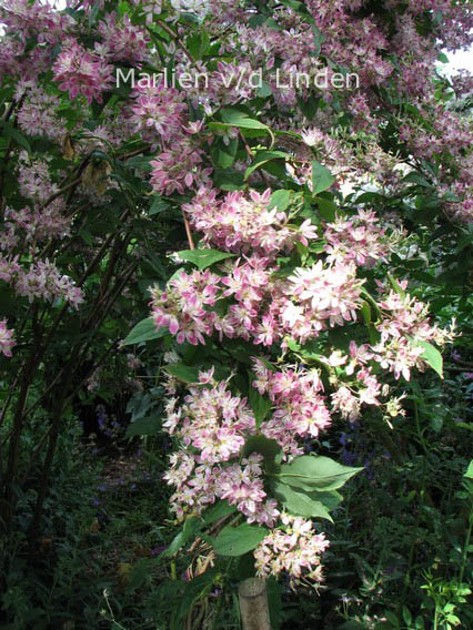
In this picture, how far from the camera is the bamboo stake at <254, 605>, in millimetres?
1151 mm.

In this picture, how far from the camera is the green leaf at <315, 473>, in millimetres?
1104 mm.

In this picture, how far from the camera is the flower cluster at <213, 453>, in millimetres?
1106 mm.

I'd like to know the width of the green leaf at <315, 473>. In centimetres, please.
3.8 cm.

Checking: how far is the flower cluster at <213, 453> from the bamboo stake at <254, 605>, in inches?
7.8 in.

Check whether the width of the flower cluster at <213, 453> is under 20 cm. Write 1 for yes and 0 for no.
1

